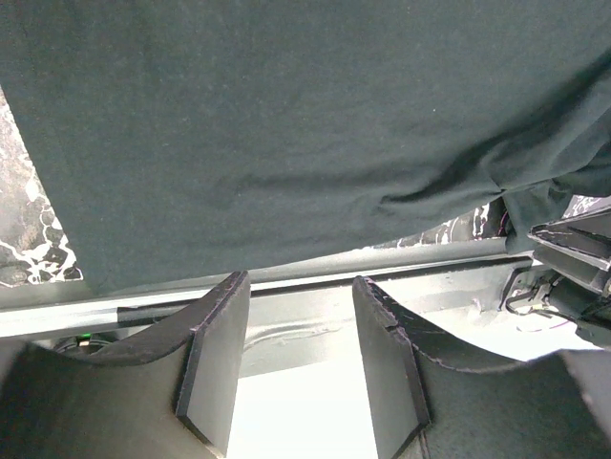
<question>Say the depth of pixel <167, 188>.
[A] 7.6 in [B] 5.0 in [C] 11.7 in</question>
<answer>C</answer>
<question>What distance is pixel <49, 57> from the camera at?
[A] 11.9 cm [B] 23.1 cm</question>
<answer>B</answer>
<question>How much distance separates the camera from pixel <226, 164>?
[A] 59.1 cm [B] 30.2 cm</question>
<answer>B</answer>
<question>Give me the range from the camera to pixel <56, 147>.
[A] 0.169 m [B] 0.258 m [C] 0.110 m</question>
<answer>B</answer>
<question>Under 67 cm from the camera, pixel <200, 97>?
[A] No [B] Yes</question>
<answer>B</answer>
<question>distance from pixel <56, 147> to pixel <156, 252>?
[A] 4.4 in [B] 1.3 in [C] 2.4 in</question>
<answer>A</answer>
